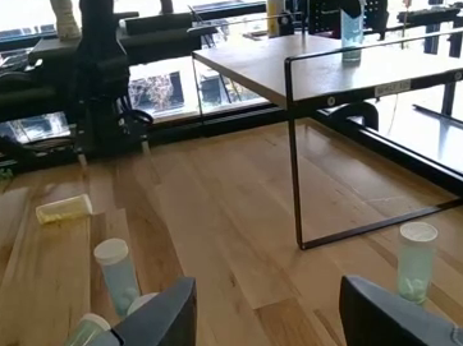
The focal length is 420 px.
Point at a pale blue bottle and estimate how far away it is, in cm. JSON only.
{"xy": [351, 23], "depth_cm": 50.0}
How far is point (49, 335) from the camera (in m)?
0.34
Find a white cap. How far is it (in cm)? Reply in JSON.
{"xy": [113, 250], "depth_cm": 33.1}
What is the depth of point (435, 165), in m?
0.50
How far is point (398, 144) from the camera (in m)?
0.57
